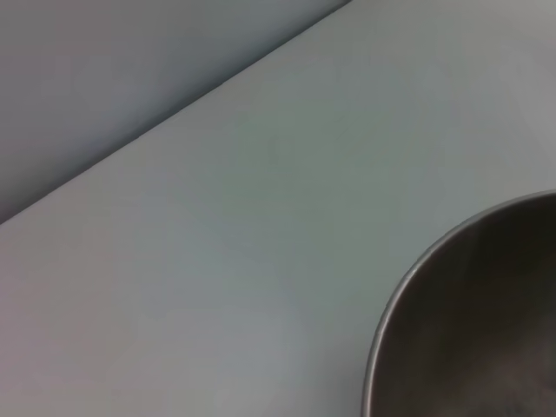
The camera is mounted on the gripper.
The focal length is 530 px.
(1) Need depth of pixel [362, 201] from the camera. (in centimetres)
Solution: 33.6
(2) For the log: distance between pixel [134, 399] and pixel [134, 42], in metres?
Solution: 0.219
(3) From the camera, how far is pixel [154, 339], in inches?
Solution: 11.1
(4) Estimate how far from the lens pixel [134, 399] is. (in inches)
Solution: 10.4
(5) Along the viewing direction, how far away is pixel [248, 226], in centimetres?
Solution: 32.7
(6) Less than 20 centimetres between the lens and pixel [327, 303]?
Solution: no
